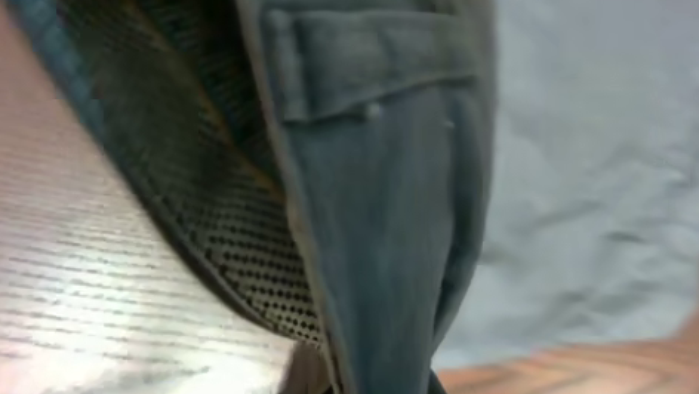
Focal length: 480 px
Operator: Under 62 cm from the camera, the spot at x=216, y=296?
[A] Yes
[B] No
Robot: [A]
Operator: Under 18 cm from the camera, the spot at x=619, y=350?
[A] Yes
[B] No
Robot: [B]
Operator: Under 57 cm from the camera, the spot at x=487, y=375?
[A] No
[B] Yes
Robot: [B]
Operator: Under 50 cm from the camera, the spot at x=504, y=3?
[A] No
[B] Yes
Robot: [B]
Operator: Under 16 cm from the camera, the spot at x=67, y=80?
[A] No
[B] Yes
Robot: [A]
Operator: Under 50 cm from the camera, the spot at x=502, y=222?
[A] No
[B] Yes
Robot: [B]
